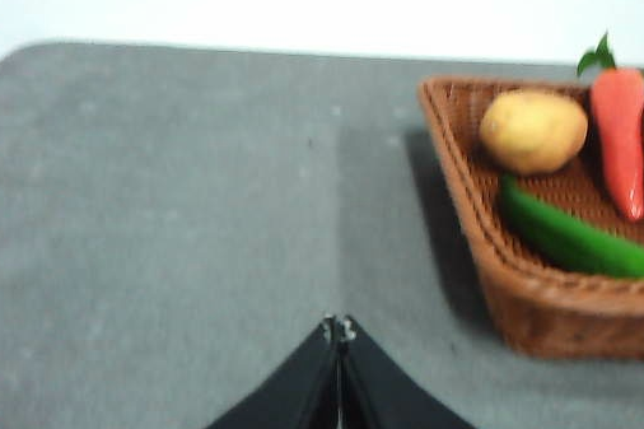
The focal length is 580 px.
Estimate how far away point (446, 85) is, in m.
0.490
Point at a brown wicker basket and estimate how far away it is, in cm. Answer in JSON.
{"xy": [565, 301], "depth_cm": 24.8}
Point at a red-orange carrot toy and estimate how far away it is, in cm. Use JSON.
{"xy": [621, 138], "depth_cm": 43.3}
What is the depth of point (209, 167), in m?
0.459
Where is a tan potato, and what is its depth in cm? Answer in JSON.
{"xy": [533, 129], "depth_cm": 42.1}
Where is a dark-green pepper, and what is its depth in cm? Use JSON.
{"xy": [584, 241], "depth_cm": 33.4}
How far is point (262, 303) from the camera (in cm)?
32.3
